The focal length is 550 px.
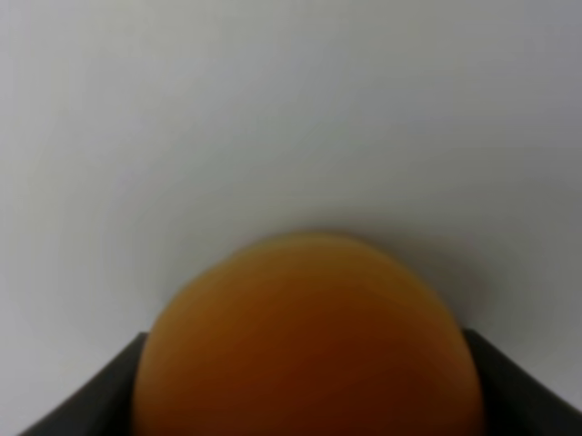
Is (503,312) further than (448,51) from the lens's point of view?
Yes

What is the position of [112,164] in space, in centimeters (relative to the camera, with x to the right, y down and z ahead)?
(-3.5, -1.1, 10.9)

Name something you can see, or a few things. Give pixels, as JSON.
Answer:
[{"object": "fruit", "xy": [304, 350]}]

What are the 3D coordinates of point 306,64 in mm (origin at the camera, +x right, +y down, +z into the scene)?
(3, -28, 99)

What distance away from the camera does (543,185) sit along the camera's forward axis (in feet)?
0.35

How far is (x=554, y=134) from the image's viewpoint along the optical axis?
10.2 centimetres

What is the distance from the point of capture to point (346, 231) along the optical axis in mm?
112

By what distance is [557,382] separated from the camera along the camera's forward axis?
92 millimetres

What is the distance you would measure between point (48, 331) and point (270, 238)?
0.190 feet

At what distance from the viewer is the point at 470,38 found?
0.10 metres

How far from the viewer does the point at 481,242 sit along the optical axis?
0.11 m

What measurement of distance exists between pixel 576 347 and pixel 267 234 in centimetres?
7.2

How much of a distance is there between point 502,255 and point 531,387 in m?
0.03

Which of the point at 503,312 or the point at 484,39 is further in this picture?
the point at 503,312

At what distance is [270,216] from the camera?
11.2 cm

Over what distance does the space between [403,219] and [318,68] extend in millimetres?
34

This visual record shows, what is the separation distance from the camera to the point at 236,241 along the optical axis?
0.376 feet
